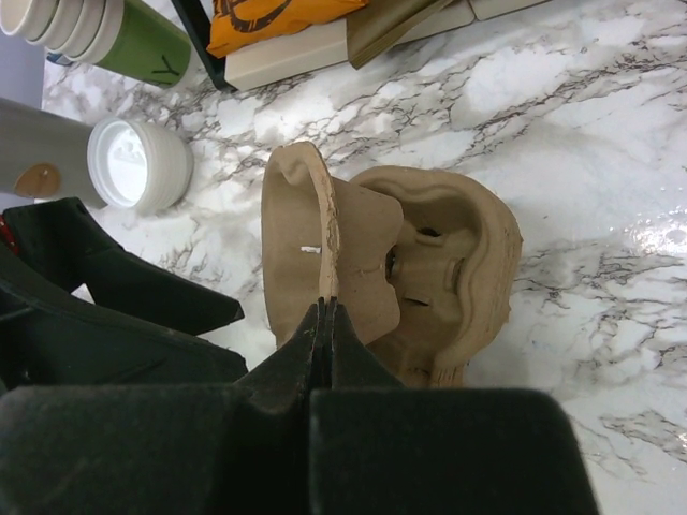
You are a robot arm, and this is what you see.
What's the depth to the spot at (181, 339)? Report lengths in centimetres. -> 17.4 cm, roughly.
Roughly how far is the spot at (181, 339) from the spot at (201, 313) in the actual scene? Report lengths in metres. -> Close to 0.087 m.
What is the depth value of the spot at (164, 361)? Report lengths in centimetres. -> 17.1 cm or so.
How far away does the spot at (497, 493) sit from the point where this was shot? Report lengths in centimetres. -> Estimated at 2.9 cm.
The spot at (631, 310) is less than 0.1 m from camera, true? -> Nope.
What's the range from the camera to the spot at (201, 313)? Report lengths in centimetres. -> The camera is 25.8 cm from the spot at (201, 313).
